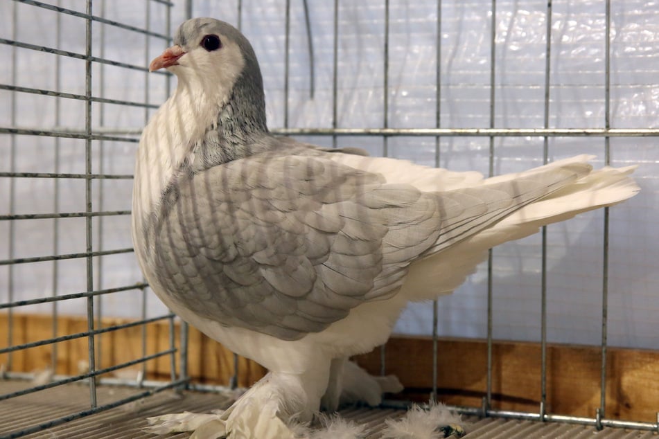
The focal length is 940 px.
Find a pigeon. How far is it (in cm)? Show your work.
Position in the image: (308, 233)
Opposite edges: (135, 208), (627, 198)
Apparent size = sqrt((627 - 135)**2 + (208 - 198)**2) = 492 px
Physical size ~ 29.5 cm
Depth = focal length * physical size / apparent size = 940 * 29.5 / 492 = 56.4 cm
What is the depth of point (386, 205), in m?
0.56
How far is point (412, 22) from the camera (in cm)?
70.8
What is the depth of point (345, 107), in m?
0.73
